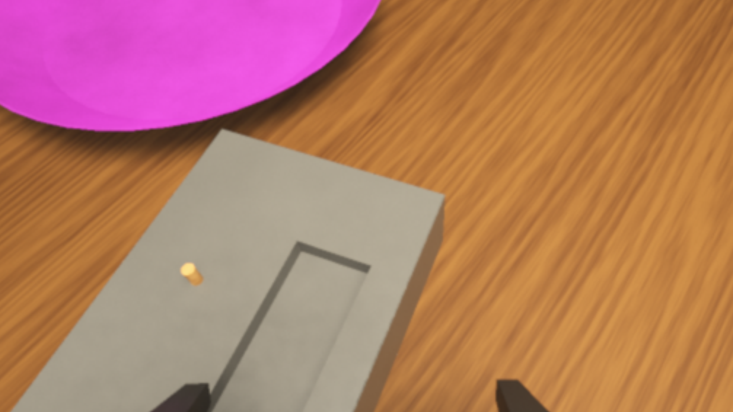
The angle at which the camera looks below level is 56°.
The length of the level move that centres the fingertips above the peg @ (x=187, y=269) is 0.08 m.
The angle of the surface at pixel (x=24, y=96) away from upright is 49°.
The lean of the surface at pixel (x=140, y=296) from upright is 90°.
